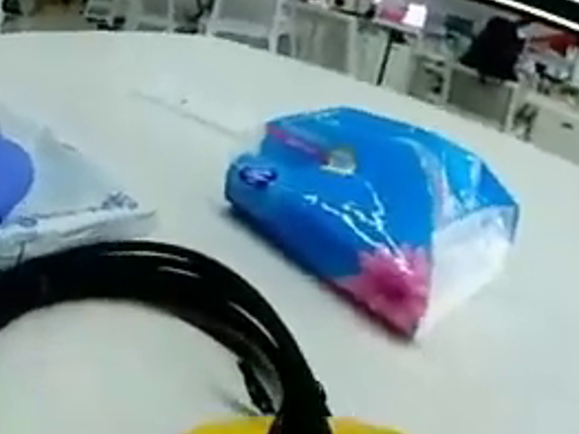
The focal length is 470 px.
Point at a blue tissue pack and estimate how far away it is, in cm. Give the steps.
Pixel: (373, 203)
Edge pixels: (322, 278), (426, 130)
Size in the image = sqrt((426 - 322)^2 + (278 - 130)^2) = 181 px
Physical size ≈ 9.0 cm
Depth = focal length * physical size / size in the image = 470 * 9.0 / 181 = 23.4 cm
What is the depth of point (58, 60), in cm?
54.6
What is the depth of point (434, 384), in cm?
17.3
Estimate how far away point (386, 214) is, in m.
0.210
